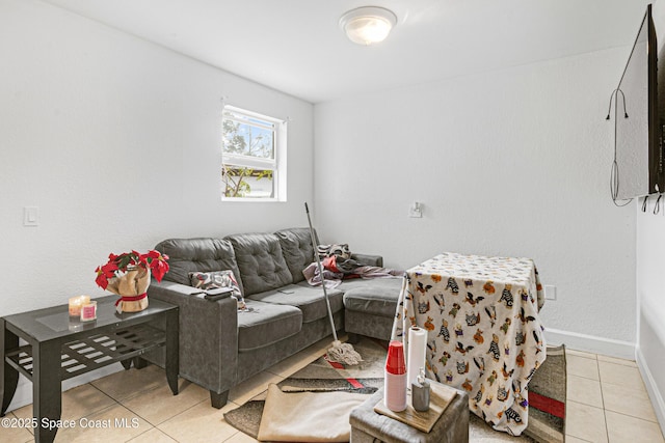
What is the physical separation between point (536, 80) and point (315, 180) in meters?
2.45

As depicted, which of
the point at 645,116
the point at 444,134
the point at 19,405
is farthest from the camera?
the point at 444,134

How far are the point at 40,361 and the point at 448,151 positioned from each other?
3318 mm

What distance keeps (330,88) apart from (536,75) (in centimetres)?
190

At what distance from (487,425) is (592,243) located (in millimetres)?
1828

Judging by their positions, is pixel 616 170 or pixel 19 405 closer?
pixel 19 405

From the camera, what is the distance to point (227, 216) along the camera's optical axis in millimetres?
3334

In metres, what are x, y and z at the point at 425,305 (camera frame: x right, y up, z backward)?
(0.53, -0.48, -2.03)

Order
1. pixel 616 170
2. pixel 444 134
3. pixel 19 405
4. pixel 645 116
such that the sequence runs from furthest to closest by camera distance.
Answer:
1. pixel 444 134
2. pixel 616 170
3. pixel 19 405
4. pixel 645 116

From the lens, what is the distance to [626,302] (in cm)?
277

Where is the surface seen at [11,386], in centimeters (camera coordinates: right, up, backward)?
(-176, -91, -196)

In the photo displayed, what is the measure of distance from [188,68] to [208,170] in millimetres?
842

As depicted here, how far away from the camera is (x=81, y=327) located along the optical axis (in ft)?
5.86

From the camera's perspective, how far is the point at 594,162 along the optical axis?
2.83 meters

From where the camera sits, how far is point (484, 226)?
329cm

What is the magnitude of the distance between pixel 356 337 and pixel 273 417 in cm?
122

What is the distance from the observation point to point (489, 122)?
3242 millimetres

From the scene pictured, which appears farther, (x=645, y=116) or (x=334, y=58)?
(x=334, y=58)

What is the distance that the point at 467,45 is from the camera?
2.71 m

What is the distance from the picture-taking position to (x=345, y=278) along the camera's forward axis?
11.4 ft

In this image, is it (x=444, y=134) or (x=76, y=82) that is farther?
(x=444, y=134)

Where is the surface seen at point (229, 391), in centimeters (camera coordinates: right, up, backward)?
(-63, -105, -219)

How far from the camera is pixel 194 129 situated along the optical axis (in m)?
3.01
